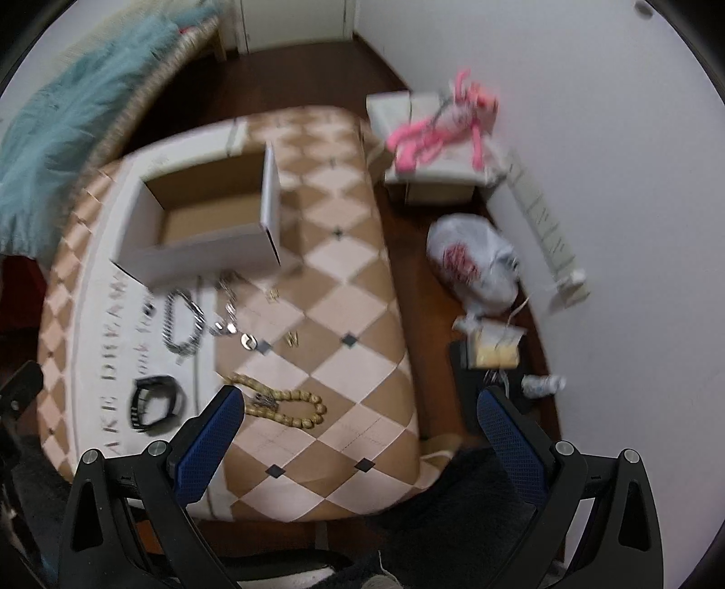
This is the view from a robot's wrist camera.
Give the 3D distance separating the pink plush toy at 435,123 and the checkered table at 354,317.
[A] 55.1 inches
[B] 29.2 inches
B
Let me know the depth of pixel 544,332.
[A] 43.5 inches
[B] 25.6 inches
B
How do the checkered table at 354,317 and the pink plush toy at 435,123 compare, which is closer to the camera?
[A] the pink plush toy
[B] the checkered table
B
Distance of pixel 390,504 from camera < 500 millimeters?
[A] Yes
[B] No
A
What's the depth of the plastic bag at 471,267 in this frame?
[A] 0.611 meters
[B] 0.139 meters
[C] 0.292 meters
A
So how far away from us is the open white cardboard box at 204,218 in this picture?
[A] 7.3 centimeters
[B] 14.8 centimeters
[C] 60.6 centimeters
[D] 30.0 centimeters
D
